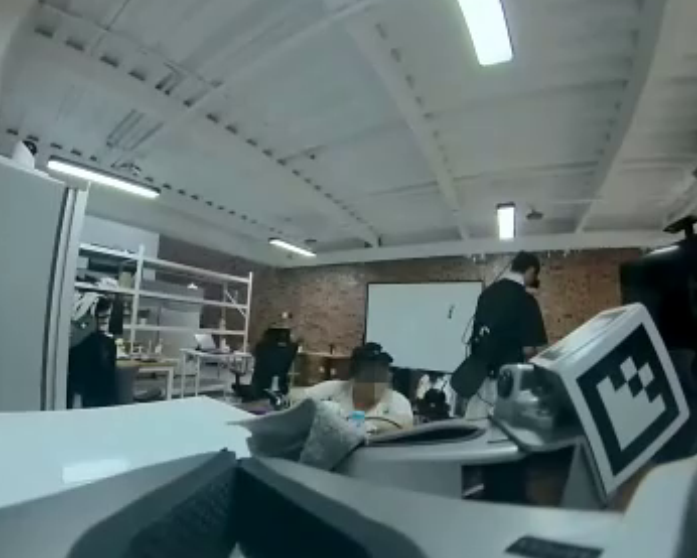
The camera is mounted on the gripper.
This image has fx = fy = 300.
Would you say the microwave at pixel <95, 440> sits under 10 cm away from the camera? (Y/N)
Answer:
N.
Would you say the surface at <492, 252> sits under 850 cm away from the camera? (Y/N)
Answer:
Y.
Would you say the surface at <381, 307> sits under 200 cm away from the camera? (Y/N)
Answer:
N.
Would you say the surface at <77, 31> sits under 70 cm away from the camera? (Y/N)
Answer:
N.
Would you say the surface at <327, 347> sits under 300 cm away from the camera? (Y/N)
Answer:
N.
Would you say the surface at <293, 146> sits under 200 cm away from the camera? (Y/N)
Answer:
N.
